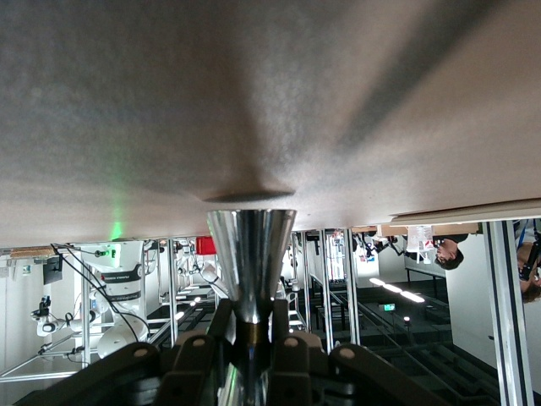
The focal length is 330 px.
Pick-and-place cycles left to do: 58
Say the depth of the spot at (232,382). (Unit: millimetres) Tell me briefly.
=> Around 135 mm.
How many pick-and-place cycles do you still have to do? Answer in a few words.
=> 58 cycles.
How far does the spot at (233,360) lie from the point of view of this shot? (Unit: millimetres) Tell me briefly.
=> It's roughly 138 mm from the lens.
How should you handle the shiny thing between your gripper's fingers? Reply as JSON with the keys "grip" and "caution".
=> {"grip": "hold it at the narrow waist with gentle, steady pressure", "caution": "the polished metal may slip, so avoid sudden twists"}
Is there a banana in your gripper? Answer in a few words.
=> No, there isn't.
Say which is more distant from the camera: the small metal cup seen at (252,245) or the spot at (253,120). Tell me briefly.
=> My answer is the small metal cup seen at (252,245).
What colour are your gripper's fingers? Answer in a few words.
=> Black.
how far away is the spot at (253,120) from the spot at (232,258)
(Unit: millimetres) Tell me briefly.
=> Estimated: 87 mm.
